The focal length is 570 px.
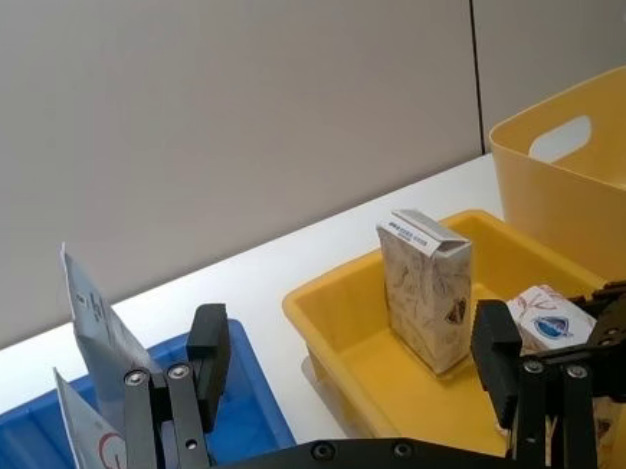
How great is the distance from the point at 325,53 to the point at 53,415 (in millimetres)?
412

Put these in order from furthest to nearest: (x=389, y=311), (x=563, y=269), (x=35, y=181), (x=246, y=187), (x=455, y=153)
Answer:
(x=455, y=153) > (x=246, y=187) > (x=35, y=181) > (x=389, y=311) > (x=563, y=269)

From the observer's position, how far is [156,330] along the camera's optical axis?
556 mm

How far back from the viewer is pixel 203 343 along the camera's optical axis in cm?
15.4

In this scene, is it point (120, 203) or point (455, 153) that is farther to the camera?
point (455, 153)

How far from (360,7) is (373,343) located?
13.30 inches

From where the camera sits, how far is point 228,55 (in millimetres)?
550

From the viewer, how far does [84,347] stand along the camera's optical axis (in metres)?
0.291

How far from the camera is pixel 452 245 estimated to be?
14.37 inches

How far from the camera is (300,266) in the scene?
1.933 ft

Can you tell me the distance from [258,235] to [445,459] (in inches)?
21.62

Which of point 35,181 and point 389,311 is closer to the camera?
point 389,311

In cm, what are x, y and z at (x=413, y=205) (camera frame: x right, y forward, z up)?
(11.4, 64.2, 3.3)

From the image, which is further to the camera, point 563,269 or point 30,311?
point 30,311

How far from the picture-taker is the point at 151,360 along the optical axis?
350mm

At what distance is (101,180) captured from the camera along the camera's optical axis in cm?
55.9

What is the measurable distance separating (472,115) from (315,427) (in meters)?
0.450

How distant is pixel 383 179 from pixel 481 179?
11.4cm

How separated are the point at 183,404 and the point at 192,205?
48.1 cm

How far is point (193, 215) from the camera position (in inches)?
24.04

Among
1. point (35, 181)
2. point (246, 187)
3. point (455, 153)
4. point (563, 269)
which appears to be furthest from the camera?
point (455, 153)

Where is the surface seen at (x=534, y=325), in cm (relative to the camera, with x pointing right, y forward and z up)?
(11.9, 29.7, -4.9)

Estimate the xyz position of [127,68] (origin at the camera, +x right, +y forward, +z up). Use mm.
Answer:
(-167, 523, 149)
